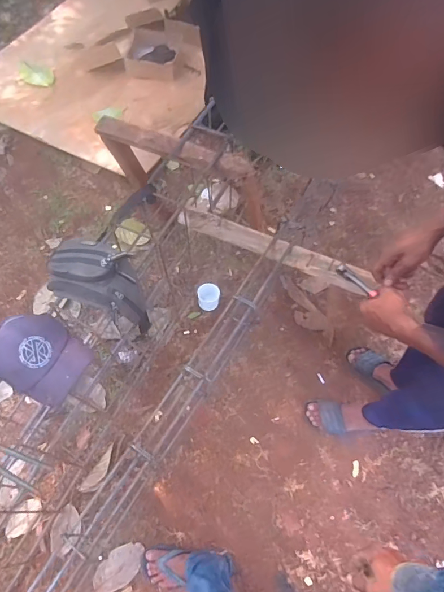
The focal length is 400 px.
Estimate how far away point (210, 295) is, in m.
1.411
